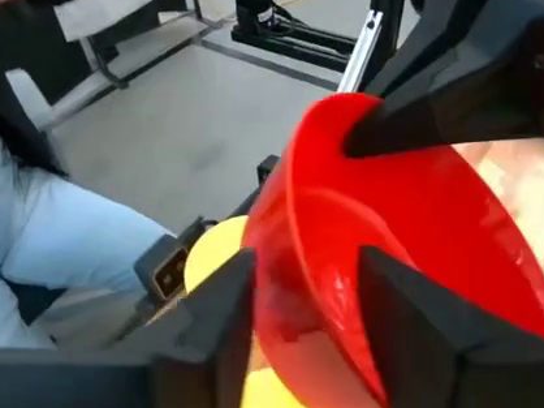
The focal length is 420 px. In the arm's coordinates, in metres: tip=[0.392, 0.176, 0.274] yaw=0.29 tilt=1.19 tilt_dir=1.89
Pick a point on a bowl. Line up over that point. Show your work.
Bowl: pixel (415, 254)
Going straight down, the gripper lands at: (303, 263)
Error right in the image ≈ 0.051 m
Error up in the image ≈ 0.049 m
Image right, in the arm's axes = (cos(yaw), sin(yaw)) = (cos(0.29), sin(0.29)) = (0.958, 0.286)
Image up, in the arm's axes = (-sin(yaw), cos(yaw)) = (-0.286, 0.958)
Move = error right × image right + error up × image up = 0.051 × (0.958, 0.286) + 0.049 × (-0.286, 0.958) = (0.035, 0.062) m
Target = tip + move = (0.392, 0.176) + (0.035, 0.062) = (0.427, 0.238) m
Length of the move = √(0.035² + 0.062²) = 0.071 m
Lined up before the move (within 0.02 m)? 0.071 ≥ 0.02, so no
